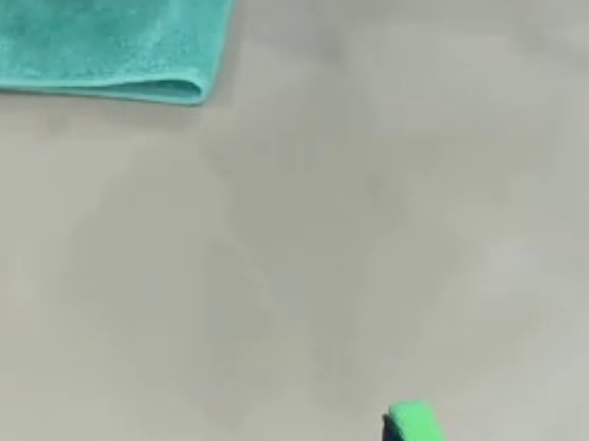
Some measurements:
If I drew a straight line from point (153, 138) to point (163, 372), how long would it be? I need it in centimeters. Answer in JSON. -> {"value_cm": 12.6}
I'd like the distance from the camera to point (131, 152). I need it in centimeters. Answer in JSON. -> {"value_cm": 38.8}
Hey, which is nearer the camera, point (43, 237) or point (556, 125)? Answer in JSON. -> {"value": "point (43, 237)"}
